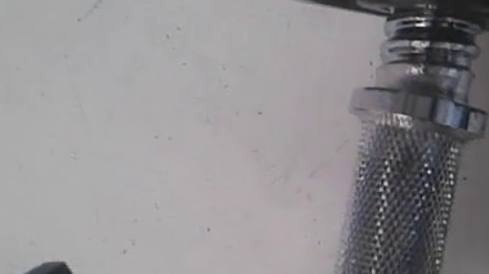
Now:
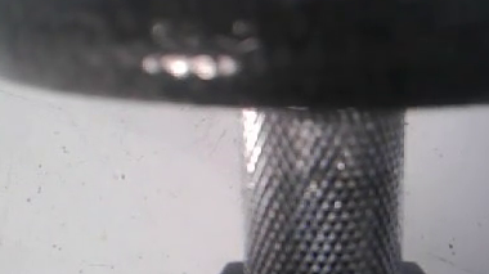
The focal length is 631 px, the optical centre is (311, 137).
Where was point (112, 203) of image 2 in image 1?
[190, 244]
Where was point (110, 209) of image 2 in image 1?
[188, 249]
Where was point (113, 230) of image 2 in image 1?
[192, 269]
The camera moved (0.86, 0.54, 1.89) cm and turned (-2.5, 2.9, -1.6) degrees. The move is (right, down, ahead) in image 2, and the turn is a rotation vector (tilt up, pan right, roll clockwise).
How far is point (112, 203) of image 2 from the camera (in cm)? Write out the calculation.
Match in image 1: (190, 244)
Lens distortion: small
With the camera's turn undone = (190, 244) rotated by (2.5, -2.9, 1.6) degrees = (155, 213)
Parallax in x = 155 - 112 = 43 px
Pixels from centre = 155 - 311 = -156 px
Depth = (focal length * move right - pixels from centre * move ahead) / parallax = (631 * 0.86 - (-156) * 1.89) / 43 = (542.66 - (-294.84)) / 43 = 837.5 / 43 = 19.5 cm
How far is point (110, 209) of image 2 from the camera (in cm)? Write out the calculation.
Match in image 1: (188, 249)
Lens distortion: small
With the camera's turn undone = (188, 249) rotated by (2.5, -2.9, 1.6) degrees = (153, 218)
Parallax in x = 153 - 110 = 43 px
Pixels from centre = 153 - 311 = -158 px
Depth = (focal length * move right - pixels from centre * move ahead) / parallax = (631 * 0.86 - (-158) * 1.89) / 43 = (542.66 - (-298.62)) / 43 = 841.28 / 43 = 19.6 cm
